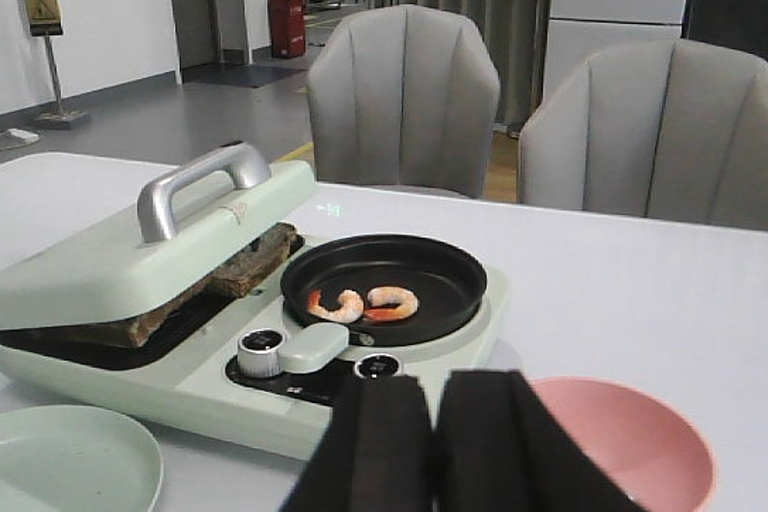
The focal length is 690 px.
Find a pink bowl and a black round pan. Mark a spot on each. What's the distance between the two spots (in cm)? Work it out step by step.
Pink bowl: at (652, 453), depth ~ 42.8 cm
Black round pan: at (447, 280), depth ~ 59.6 cm
Difference across the image ~ 15.1 cm
Depth difference = 59.6 - 42.8 = 16.8 cm
Distance = sqrt(difference across the image**2 + depth difference**2) = sqrt(15.1**2 + 16.8**2) = 22.6 cm
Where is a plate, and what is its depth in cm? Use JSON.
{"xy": [64, 477], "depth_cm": 44.8}
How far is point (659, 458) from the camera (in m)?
0.425
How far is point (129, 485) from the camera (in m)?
0.441
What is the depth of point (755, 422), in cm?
52.1
